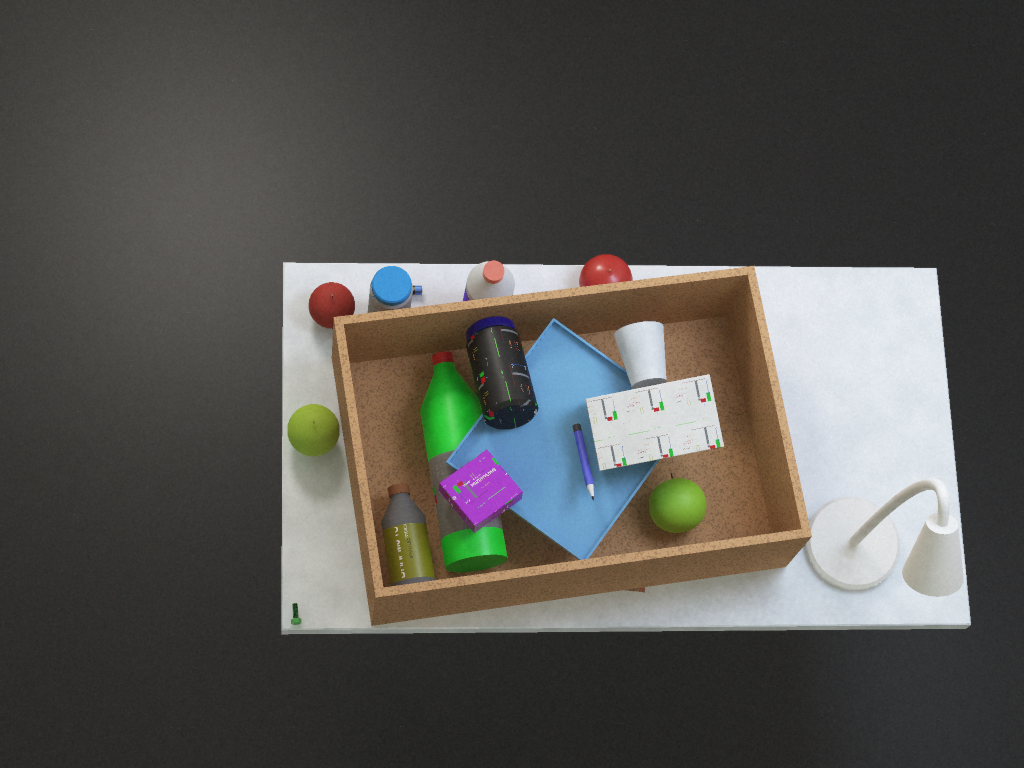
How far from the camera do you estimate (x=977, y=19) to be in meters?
4.28

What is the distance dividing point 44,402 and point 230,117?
0.63 meters

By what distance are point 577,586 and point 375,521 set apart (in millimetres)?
305

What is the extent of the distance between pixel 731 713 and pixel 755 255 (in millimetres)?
846

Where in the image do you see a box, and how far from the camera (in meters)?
[654, 422], 3.054 meters

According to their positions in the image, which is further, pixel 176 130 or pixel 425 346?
pixel 176 130

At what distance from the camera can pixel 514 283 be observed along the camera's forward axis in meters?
3.18

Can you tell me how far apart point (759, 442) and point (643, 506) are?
19.1 cm

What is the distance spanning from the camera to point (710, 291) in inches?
125.93

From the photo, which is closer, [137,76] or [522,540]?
[522,540]

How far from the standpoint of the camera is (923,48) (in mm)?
4248

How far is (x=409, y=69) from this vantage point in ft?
13.56

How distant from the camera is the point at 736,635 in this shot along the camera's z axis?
384.2cm

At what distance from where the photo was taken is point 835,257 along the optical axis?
13.419 feet

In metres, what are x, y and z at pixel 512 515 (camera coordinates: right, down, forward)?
(0.001, 0.188, 3.184)

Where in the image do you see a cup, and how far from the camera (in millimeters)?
(643,353), 3092 millimeters

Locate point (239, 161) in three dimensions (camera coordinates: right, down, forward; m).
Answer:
(-0.493, -0.403, 4.041)

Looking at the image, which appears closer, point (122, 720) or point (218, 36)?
point (122, 720)

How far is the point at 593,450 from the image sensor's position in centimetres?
312.3
